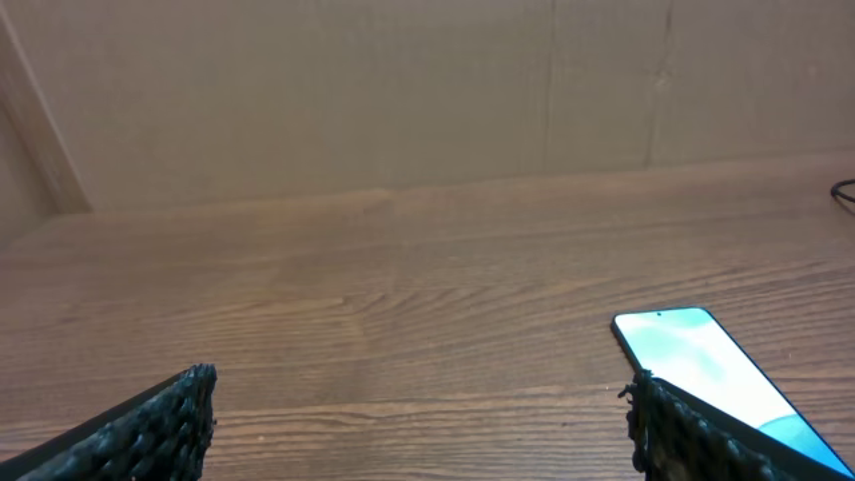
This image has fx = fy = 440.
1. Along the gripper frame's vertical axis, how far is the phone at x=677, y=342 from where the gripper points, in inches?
Move the gripper 5.1 in down.
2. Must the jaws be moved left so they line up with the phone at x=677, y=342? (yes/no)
no
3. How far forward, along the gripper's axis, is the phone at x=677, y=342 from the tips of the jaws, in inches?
Something like 6.9 in.
